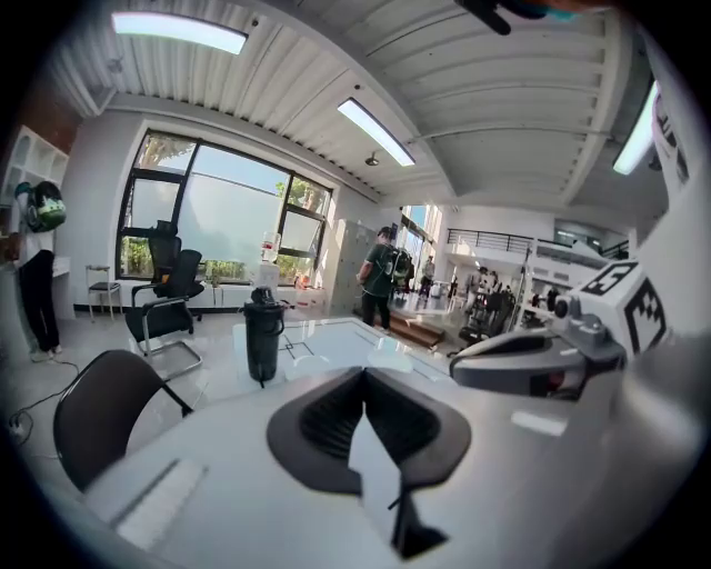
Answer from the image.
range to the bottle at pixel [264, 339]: 12 in.
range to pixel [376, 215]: 156 in.
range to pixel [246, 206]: 89 in.
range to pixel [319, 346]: 22 in.
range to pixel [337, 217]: 127 in.
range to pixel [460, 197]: 104 in.
